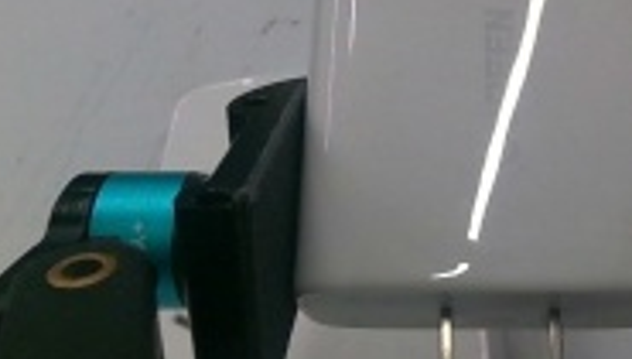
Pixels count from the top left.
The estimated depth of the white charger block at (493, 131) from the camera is 8.7 cm.
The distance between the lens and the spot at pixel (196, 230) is 7.5 cm.
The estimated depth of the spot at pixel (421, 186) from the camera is 8.7 cm.
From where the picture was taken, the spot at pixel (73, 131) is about 28.4 cm away.
